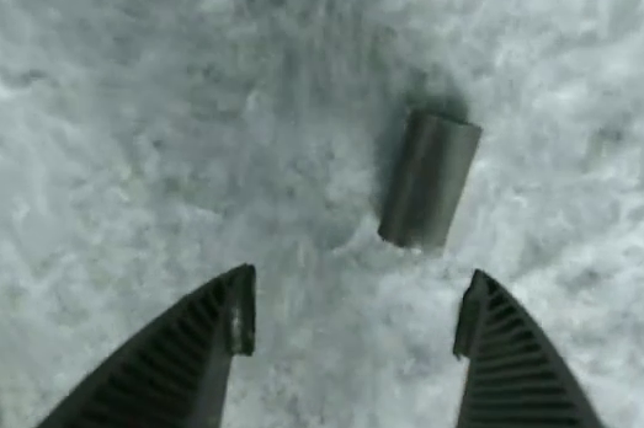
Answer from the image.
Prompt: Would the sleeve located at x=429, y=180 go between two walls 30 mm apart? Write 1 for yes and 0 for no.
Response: 1

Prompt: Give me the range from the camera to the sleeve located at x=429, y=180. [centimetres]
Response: Around 13.6 cm.

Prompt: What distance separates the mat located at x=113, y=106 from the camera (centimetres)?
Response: It's 15.1 cm away.

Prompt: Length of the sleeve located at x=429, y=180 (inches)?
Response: Roughly 1.3 in.

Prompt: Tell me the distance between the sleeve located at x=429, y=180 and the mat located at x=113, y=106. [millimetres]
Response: Somewhere around 86 mm.

